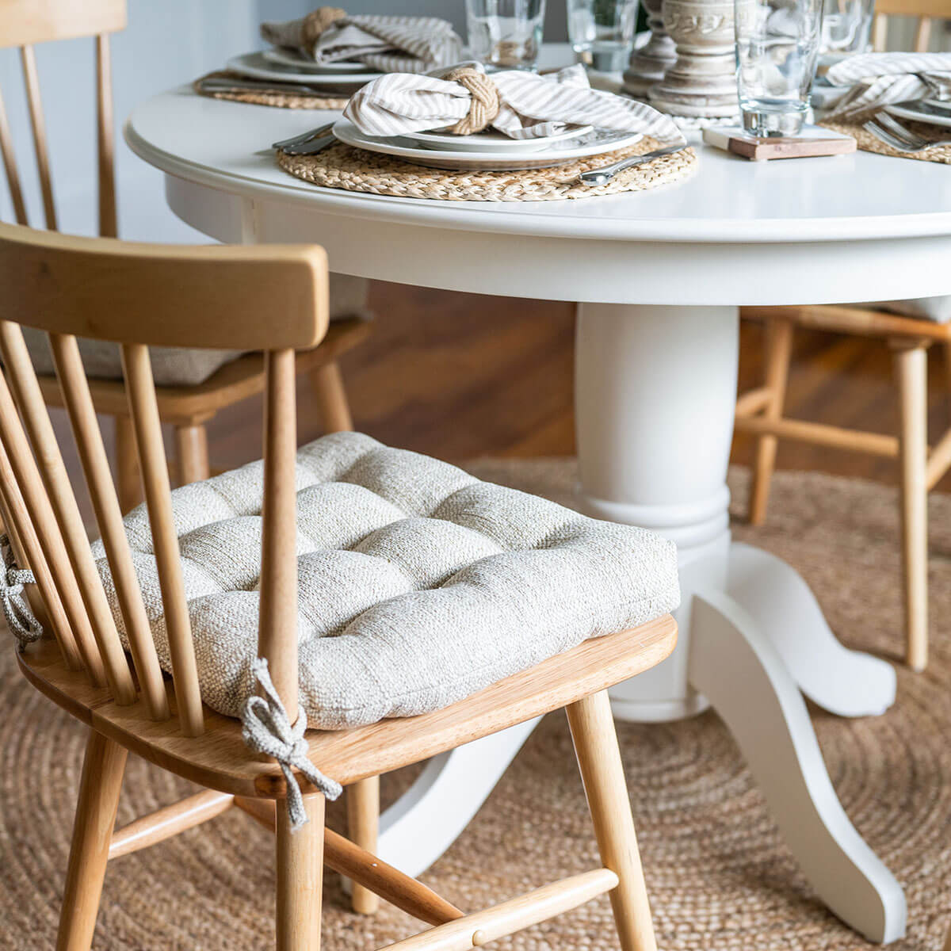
Given the tufted seat cushion at pixel x=398, y=580 and the curved table foot at pixel x=789, y=761, return the one farther from the camera.
The curved table foot.
Could you tell me how long the white dinner plate at pixel x=485, y=158 is in the real world? (Unit: meters)
0.3 meters.
Would the curved table foot at pixel x=789, y=761 make it through a 0.2 meters-wide passage? Return a boolean.
True
The striped linen napkin at pixel x=500, y=105 vs the round woven placemat at pixel x=483, y=182: which is larger in real life?
The round woven placemat.
which one closer to camera, the white dinner plate at pixel x=485, y=158 or the cushion tie string at pixel x=281, y=742?
The cushion tie string.
Need depth of the round woven placemat at pixel x=483, y=182 from the camera. (Unit: meters)
1.6 meters.
